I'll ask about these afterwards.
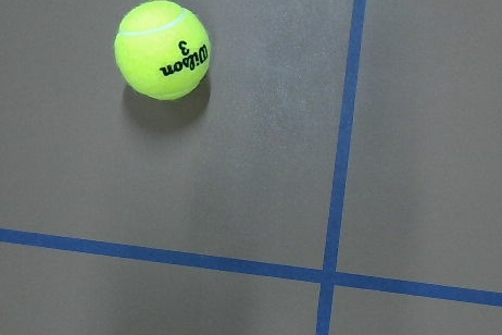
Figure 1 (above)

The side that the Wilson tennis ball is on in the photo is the left.
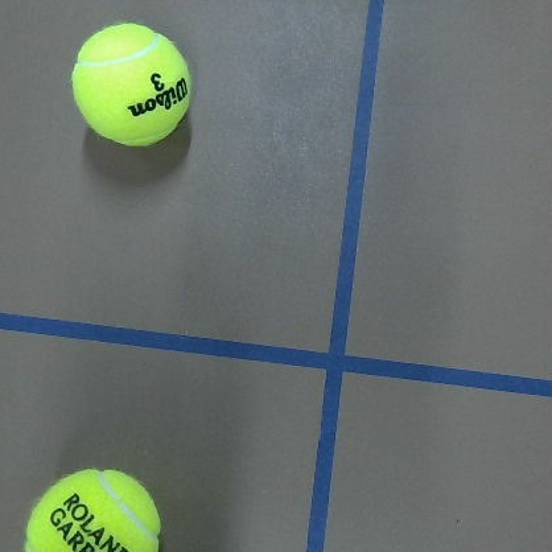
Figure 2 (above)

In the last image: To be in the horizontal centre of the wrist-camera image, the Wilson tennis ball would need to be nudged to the right.
